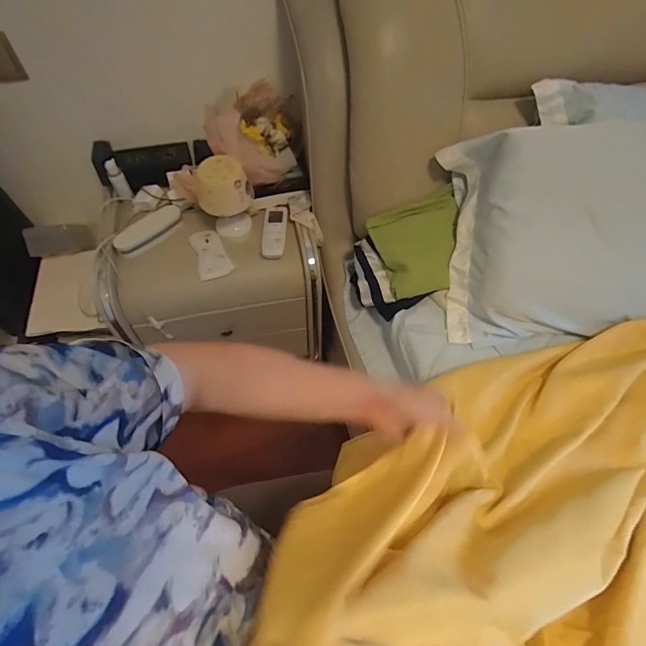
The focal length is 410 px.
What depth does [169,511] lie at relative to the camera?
0.965ft

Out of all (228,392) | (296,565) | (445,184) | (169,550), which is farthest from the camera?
(445,184)

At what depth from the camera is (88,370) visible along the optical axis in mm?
302

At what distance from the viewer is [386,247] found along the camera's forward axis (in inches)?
33.89

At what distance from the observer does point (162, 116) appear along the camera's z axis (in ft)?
2.816

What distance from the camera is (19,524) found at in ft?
0.690

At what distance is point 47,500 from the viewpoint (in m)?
0.227

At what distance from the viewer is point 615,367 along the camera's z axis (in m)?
0.700

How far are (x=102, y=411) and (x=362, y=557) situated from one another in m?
0.220

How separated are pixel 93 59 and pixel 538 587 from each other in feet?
3.147

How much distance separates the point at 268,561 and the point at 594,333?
2.376 ft

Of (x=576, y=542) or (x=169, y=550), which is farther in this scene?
(x=576, y=542)

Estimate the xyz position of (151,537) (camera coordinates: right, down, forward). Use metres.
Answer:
(-0.112, 0.140, 0.270)

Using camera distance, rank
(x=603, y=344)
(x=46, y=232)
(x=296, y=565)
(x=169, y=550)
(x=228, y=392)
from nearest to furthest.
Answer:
(x=169, y=550) < (x=296, y=565) < (x=228, y=392) < (x=603, y=344) < (x=46, y=232)

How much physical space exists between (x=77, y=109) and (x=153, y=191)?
0.221 metres

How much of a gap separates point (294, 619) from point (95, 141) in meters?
1.126

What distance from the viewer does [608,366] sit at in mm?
703

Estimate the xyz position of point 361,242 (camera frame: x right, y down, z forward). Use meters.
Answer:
(0.084, -0.175, 0.897)

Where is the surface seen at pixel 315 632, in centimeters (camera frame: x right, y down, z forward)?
(-0.5, 19.0, 25.4)

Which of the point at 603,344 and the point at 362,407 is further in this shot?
the point at 603,344

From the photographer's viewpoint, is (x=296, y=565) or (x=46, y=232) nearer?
(x=296, y=565)

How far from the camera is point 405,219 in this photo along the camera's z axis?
2.796 ft

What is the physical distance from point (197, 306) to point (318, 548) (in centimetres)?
70.6
